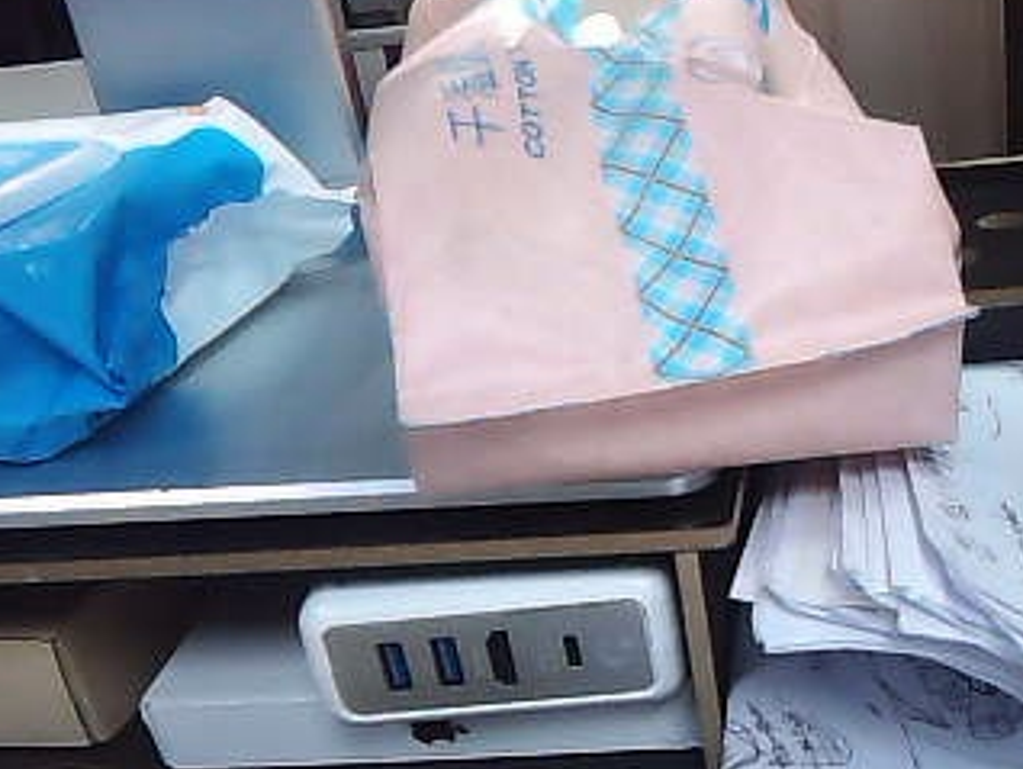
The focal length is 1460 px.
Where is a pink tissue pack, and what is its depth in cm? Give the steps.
Location: (664, 194)
Edges: (363, 231), (933, 177)
Apparent span = √((933 − 363)² + (231 − 177)²) = 573 px
Real span ≈ 10.6 cm
Distance from the camera = focal length × real span / apparent span = 1460 × 10.6 / 573 = 27.0 cm
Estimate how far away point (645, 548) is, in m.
0.284
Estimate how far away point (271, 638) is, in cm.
34.4
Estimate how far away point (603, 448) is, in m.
0.264
